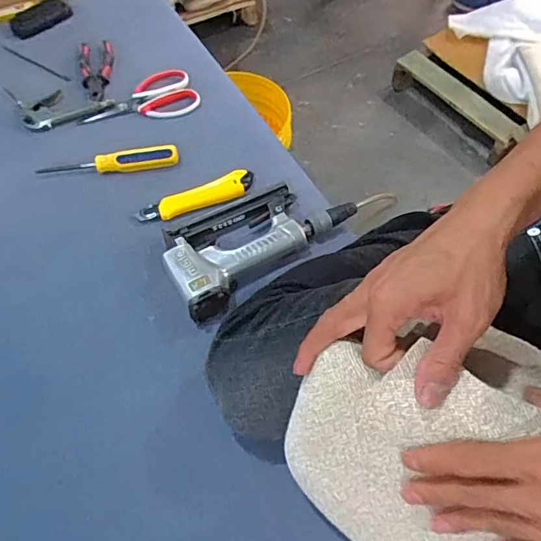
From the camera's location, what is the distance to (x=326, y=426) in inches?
14.73

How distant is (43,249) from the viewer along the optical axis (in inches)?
25.87

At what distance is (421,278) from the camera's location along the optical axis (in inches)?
11.91

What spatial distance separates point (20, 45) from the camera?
2.911 feet

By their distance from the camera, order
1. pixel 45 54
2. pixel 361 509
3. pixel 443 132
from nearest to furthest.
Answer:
1. pixel 361 509
2. pixel 45 54
3. pixel 443 132

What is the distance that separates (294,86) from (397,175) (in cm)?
57.7

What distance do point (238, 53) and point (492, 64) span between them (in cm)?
101.6

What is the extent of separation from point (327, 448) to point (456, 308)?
0.160 m

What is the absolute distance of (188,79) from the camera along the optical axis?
816 mm

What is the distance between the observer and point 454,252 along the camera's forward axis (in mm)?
300

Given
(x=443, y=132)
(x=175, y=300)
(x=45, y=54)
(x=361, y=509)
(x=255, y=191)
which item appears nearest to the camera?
(x=361, y=509)

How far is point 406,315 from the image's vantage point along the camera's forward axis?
30.7 cm

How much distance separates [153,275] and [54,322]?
13.2 centimetres

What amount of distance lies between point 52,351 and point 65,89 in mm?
457

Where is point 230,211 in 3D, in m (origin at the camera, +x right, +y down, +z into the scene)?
(-0.052, -0.078, 0.645)

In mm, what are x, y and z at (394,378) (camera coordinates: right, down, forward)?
(81, 71, 324)

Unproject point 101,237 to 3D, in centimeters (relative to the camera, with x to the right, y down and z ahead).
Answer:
(-22.5, -4.4, 65.3)

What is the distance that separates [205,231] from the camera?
63.3cm

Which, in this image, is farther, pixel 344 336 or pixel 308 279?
pixel 308 279

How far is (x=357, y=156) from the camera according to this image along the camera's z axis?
175.2cm

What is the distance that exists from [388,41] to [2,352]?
6.775 ft

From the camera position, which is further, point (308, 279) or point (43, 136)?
point (43, 136)

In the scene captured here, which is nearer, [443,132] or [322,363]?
[322,363]
